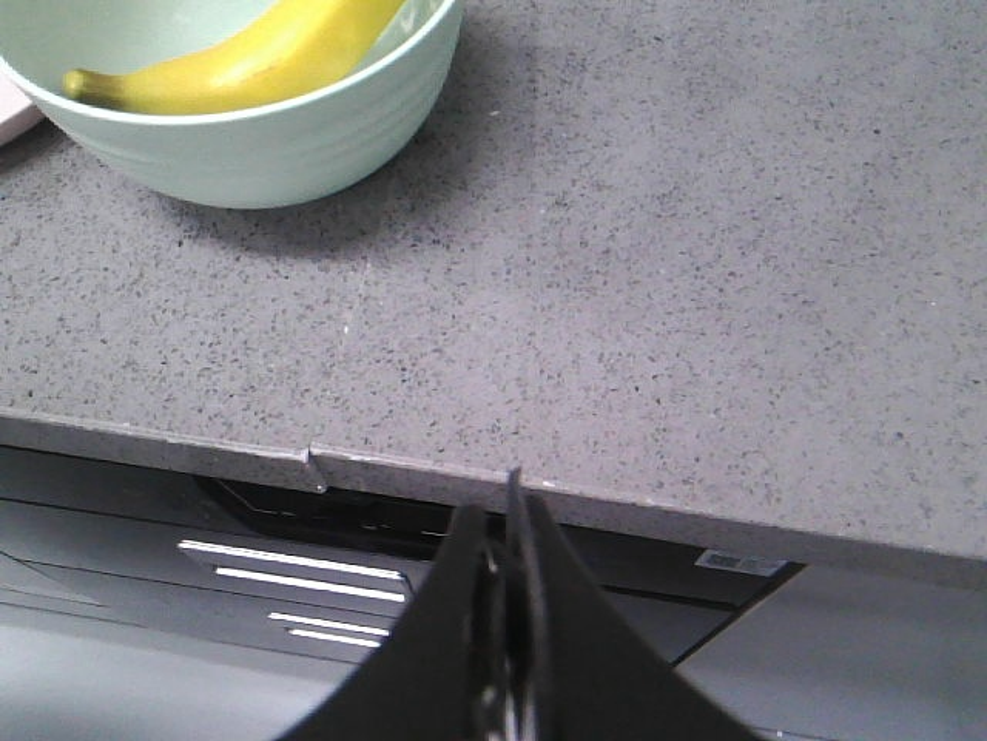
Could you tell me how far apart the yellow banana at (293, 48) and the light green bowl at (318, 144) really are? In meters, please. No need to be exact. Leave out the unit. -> 0.08
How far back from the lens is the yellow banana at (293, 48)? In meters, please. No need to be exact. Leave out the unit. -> 0.34
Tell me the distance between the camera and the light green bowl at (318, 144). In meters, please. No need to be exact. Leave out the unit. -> 0.28
